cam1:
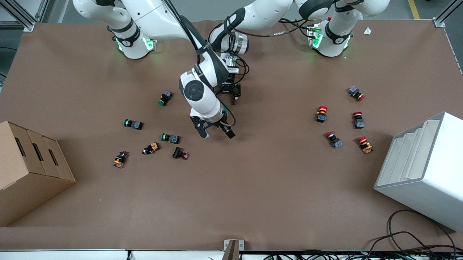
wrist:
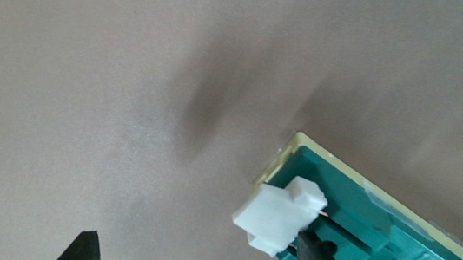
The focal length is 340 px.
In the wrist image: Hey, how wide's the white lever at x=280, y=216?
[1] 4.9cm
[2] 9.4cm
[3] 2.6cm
[3] 2.6cm
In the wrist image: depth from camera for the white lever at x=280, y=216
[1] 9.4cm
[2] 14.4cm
[2] 14.4cm
